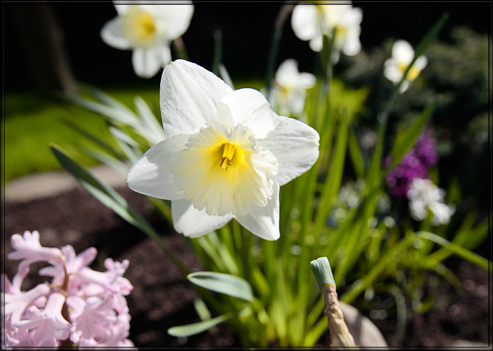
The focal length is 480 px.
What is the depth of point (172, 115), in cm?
23.3
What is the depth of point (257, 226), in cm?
24.6
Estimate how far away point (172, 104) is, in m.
0.231
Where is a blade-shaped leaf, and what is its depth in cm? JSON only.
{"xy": [111, 200], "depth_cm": 30.1}
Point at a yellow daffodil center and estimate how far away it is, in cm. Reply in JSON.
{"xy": [225, 170], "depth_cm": 25.3}
